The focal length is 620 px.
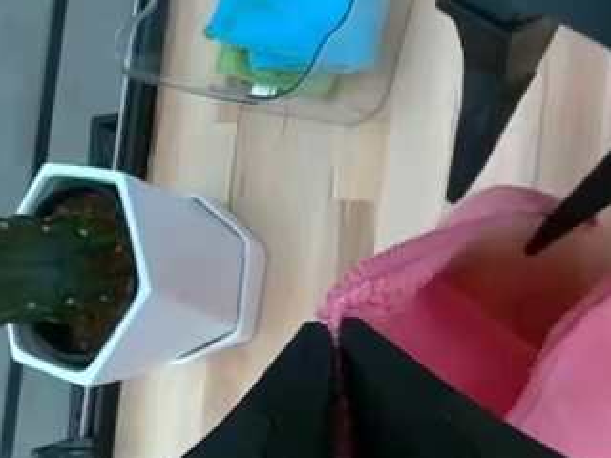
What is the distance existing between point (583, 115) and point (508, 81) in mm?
185

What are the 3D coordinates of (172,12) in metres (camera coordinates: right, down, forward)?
(-0.118, -0.192, 0.546)

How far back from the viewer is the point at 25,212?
0.402 m

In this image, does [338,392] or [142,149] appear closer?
[338,392]

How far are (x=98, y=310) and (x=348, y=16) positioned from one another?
0.791 ft

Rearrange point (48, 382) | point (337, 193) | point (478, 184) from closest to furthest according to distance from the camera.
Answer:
point (478, 184) < point (337, 193) < point (48, 382)

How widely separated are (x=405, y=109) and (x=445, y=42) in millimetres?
49

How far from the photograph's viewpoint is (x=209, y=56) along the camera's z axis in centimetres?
51.8

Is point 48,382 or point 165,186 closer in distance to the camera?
point 165,186

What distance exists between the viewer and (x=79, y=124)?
1.891 meters

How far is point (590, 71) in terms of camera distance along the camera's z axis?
14.37 inches

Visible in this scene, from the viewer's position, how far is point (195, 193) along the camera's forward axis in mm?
492

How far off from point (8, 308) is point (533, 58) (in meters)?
0.278

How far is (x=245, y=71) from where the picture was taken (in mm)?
469

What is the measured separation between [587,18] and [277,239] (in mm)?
342

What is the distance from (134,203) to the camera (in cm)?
35.6

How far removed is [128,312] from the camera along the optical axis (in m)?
0.345

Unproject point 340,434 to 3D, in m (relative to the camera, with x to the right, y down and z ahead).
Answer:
(0.005, 0.030, 0.090)

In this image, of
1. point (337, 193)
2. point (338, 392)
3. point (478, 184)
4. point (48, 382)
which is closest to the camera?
point (338, 392)

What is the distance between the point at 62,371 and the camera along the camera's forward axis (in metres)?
0.366

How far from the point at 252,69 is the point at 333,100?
63 mm

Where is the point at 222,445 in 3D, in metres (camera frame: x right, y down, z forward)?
(-0.008, 0.022, 0.062)

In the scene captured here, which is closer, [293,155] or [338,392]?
[338,392]
